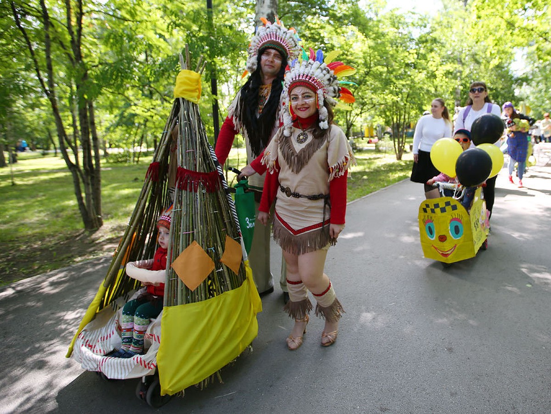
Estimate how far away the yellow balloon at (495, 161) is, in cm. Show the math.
Edges: (481, 144), (493, 177)
Real span ≈ 36.7 cm
Span in the image = √((493 - 481)² + (177 - 144)²) = 35 px
Focal length ≈ 370 px
Distance from the camera = focal length × real span / span in the image = 370 × 36.7 / 35 = 388.0 cm
